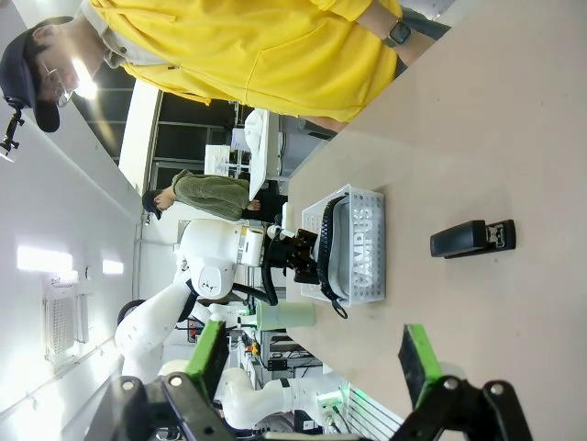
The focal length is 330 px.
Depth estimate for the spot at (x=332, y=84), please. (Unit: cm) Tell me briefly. About 53.5 centimetres from the camera.
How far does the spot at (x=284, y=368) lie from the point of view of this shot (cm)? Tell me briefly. Roughly 175.4 centimetres from the viewpoint.
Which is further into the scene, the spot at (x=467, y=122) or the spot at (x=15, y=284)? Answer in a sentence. I think the spot at (x=15, y=284).
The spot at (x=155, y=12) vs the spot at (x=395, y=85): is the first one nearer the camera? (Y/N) Y
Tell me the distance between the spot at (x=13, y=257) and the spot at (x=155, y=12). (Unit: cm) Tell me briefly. About 225.1 centimetres, straight-line.
